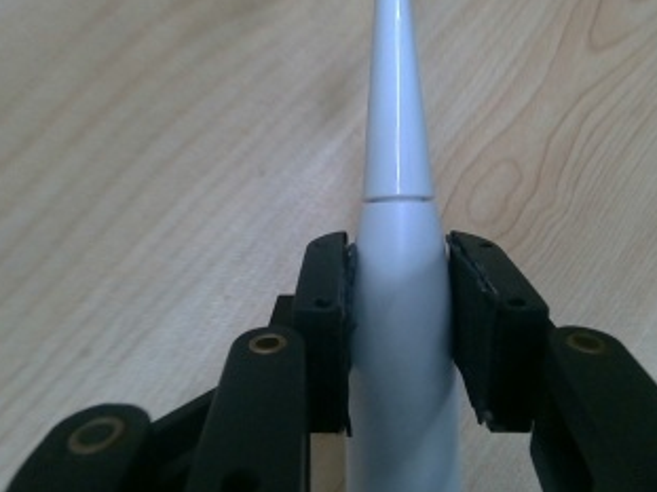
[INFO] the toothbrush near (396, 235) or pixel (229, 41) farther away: pixel (229, 41)
